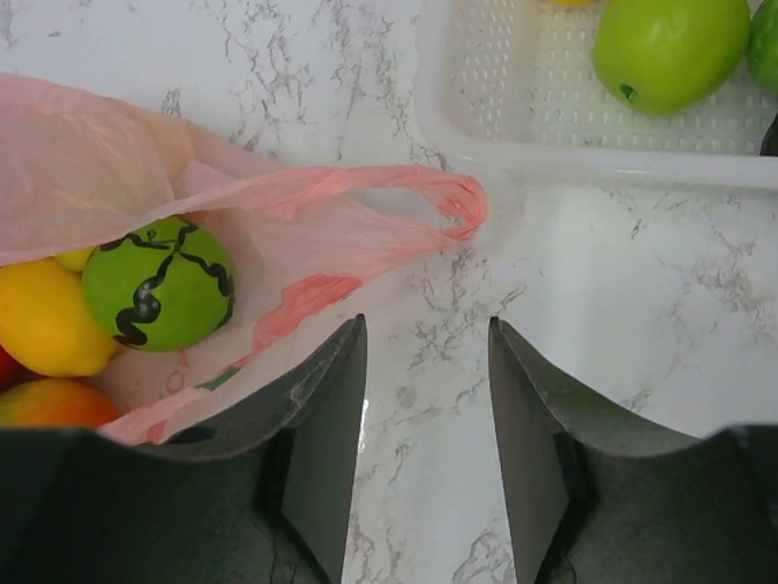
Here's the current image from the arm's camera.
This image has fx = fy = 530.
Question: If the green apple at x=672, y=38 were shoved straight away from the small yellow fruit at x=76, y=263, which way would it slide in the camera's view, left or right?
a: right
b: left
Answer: a: right

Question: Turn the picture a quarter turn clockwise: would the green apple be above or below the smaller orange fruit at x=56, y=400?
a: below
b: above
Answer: a: below

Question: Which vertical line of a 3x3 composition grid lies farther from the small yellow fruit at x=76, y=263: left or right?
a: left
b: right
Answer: b: right

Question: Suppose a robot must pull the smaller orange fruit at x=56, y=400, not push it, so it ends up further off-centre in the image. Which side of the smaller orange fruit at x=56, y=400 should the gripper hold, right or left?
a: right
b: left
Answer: b: left

